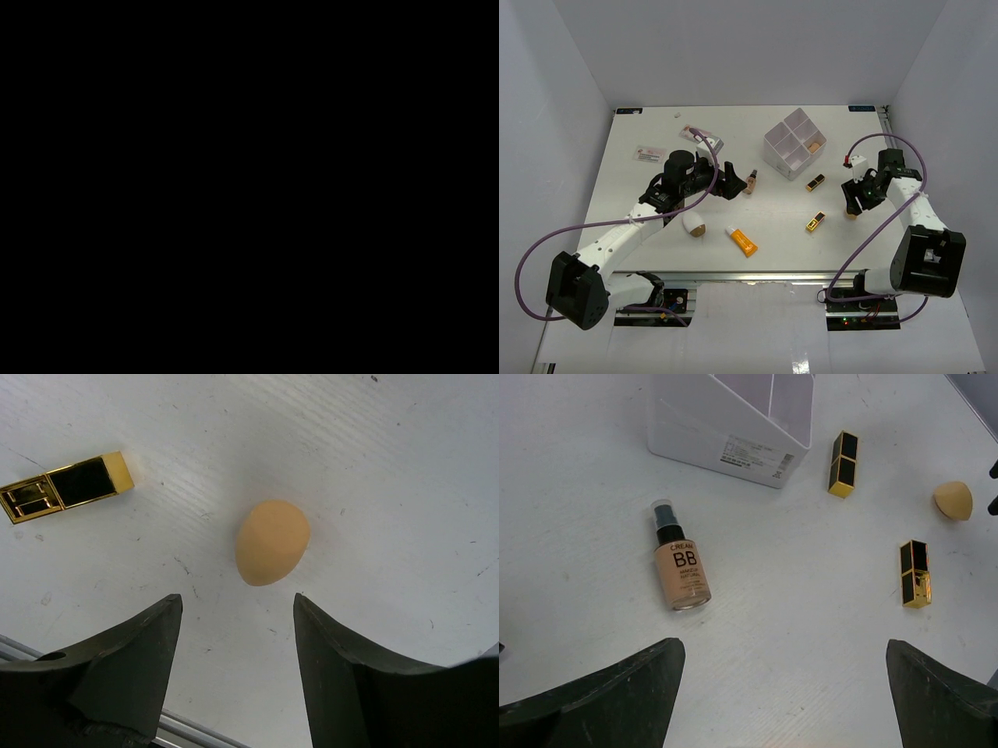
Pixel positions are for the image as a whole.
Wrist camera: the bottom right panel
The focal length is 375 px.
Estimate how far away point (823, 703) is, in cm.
35.7
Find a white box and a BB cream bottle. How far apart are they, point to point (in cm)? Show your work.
White box: pixel (727, 430), depth ≈ 32.2 cm
BB cream bottle: pixel (680, 560), depth ≈ 30.7 cm
Offset across the image ≈ 12.0 cm
Depth offset = 32.2 - 30.7 = 1.5 cm
Distance = sqrt(offset across the image^2 + depth offset^2) = sqrt(12.0^2 + 1.5^2) = 12.1 cm
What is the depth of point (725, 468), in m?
0.37
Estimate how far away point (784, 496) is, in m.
0.40
